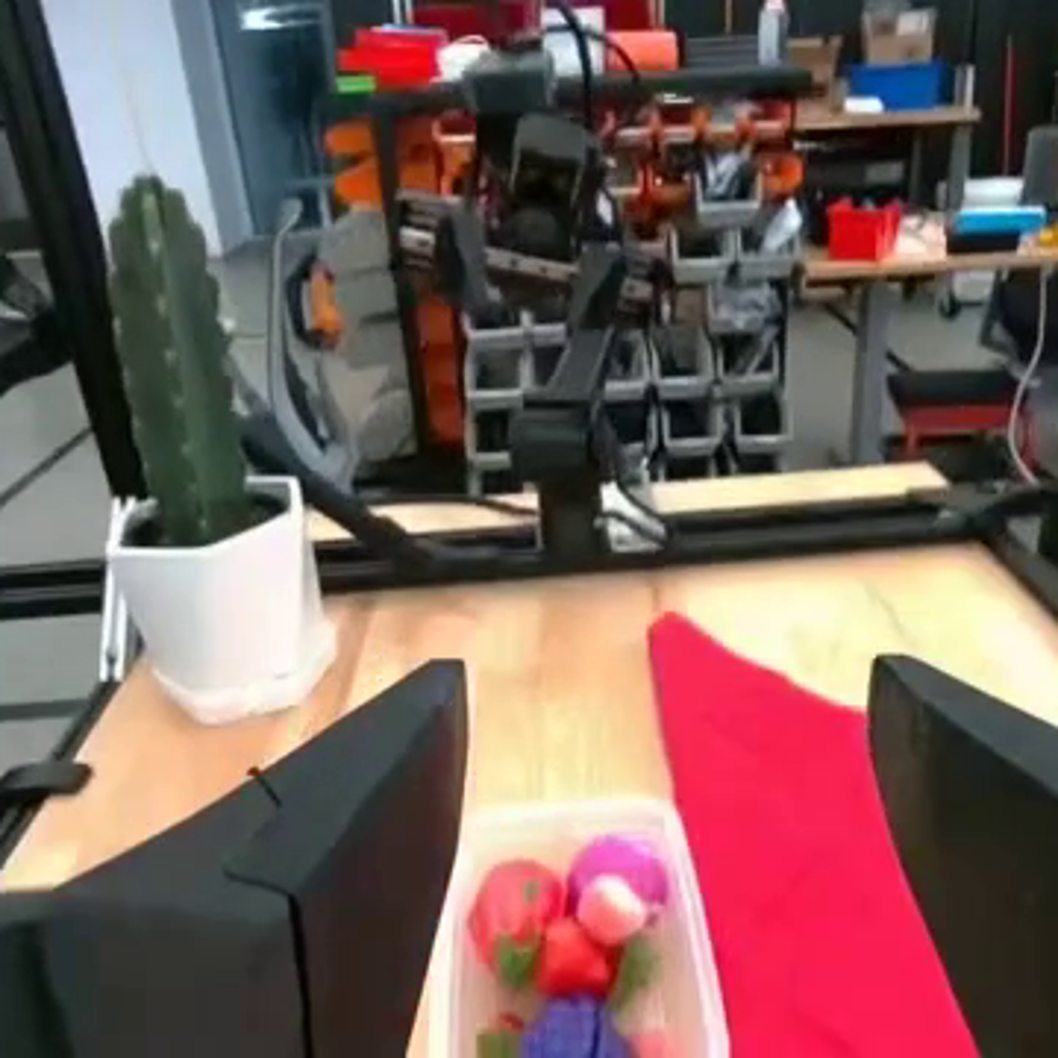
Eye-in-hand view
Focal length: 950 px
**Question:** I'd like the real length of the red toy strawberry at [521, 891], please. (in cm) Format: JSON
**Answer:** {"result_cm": 5.7}

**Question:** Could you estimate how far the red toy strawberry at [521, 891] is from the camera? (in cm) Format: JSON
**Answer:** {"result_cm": 46.2}

